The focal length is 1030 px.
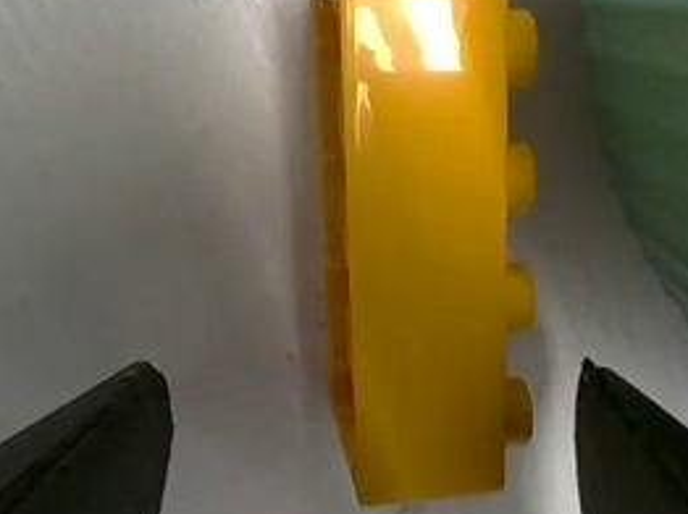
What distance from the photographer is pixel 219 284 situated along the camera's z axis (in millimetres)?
151

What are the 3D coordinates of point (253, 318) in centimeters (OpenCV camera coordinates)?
(-1.3, 0.9, 15.3)

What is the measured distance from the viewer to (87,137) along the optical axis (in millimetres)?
143

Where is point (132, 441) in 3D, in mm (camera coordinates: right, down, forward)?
(-27, 24, 134)

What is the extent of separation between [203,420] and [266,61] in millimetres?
54

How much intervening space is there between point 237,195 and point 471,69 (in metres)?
0.045

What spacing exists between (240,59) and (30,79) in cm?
2.8

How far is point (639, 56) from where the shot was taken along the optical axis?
4.10 inches

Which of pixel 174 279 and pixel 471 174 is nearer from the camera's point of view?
pixel 471 174

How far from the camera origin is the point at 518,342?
0.159 m

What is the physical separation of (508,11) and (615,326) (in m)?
0.061

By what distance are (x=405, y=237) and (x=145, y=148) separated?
0.044m

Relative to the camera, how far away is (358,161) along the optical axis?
0.118m

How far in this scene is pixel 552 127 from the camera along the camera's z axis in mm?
151

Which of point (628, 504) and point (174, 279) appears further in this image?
point (174, 279)

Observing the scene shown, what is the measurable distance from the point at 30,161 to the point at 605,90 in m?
0.077

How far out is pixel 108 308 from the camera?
150 mm

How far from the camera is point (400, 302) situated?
0.123 meters

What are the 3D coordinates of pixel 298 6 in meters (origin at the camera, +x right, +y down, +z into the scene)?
(-0.006, -0.034, 0.142)

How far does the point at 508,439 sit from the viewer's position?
13.4 cm
